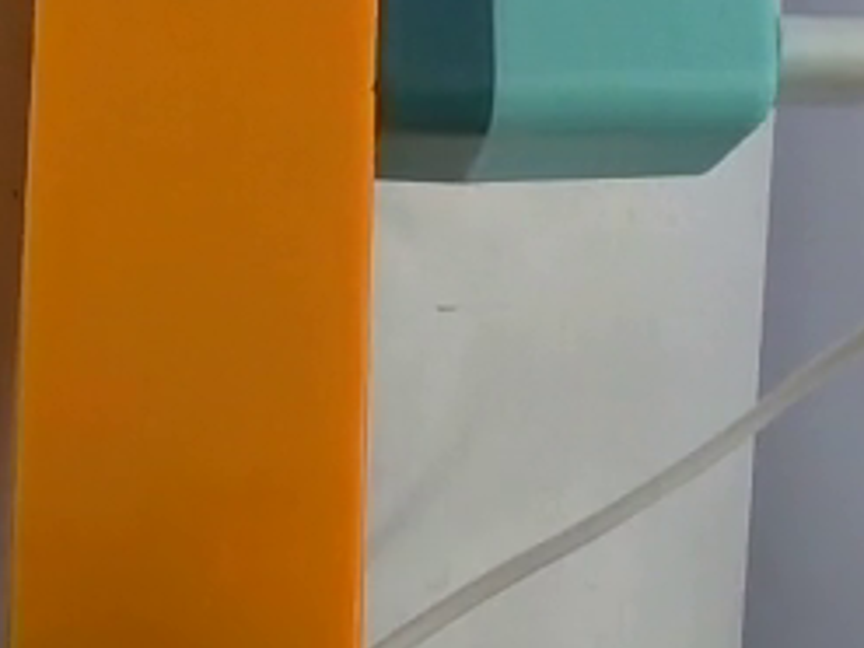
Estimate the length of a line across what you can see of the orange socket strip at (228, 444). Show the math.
Real size ≈ 3.0 cm
Endpoints: (22, 440), (361, 448)
Size in pixels = √((361 − 22)² + (448 − 440)²) = 339 px
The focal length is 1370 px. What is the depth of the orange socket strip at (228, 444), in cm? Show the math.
Distance = focal length × real size ÷ size in pixels = 1370 × 3.0 ÷ 339 = 12.1 cm
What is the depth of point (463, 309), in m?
0.293
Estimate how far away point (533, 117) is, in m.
0.144
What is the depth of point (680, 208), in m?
0.464
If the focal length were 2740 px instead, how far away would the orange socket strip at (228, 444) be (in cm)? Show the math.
Distance = focal length × real size ÷ size in pixels = 2740 × 3.0 ÷ 339 = 24.2 cm
